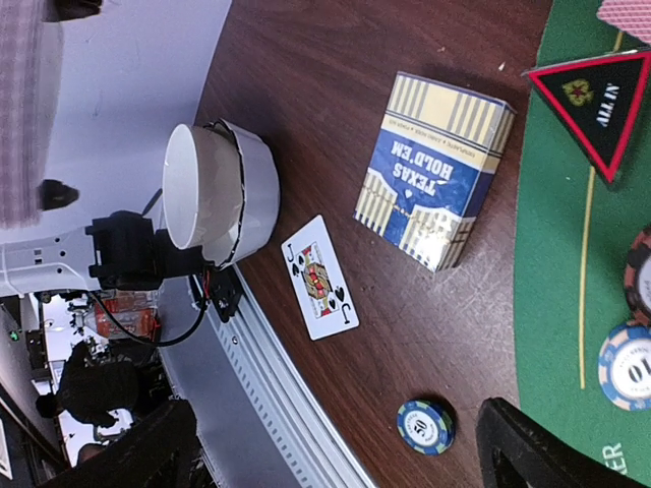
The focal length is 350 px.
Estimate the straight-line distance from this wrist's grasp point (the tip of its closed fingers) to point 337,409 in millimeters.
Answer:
198

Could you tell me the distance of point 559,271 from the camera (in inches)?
5.32

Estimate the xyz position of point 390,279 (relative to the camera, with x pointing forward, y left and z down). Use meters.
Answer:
(0.217, -0.038, 0.024)

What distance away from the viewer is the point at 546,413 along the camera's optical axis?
139mm

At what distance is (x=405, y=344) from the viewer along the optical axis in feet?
0.693

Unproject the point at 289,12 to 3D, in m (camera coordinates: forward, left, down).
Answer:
(0.270, 0.038, -0.212)

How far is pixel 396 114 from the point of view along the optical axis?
17.6cm

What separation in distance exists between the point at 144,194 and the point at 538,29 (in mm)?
619

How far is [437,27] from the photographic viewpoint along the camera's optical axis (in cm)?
16.8

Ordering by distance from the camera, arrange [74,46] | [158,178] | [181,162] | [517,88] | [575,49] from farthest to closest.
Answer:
1. [158,178]
2. [74,46]
3. [181,162]
4. [517,88]
5. [575,49]

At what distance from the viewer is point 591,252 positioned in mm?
123

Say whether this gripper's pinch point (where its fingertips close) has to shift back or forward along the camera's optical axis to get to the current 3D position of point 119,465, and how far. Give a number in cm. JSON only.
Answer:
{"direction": "back", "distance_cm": 3.6}

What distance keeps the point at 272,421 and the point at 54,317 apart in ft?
13.418

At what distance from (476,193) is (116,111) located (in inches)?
20.00

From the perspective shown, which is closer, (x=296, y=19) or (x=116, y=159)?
(x=296, y=19)

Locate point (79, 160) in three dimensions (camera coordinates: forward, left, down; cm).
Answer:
(44.1, 40.0, -13.0)

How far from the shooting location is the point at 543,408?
0.140 meters

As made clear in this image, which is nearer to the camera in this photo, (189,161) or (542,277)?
(542,277)

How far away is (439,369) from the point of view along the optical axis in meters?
0.193

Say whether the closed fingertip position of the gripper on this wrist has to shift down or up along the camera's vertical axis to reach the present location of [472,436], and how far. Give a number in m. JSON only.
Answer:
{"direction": "down", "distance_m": 0.064}

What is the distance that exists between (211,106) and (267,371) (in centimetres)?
33.1

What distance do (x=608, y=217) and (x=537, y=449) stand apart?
4.24 inches

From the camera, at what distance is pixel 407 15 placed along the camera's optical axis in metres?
0.182

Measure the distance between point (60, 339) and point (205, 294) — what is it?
12.236 feet

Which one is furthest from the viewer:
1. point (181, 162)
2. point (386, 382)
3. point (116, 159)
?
point (116, 159)

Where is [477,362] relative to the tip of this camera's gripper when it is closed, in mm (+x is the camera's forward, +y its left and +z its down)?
(81, -80, 13)

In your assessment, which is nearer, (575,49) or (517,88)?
(575,49)
